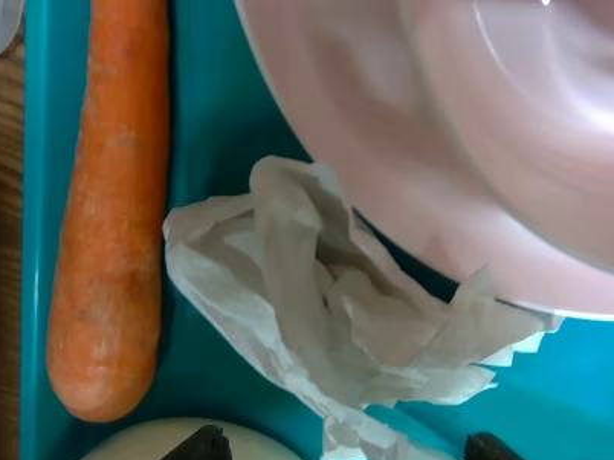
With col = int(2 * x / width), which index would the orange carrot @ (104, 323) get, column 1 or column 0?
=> column 0
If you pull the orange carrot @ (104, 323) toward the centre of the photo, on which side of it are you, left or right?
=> right
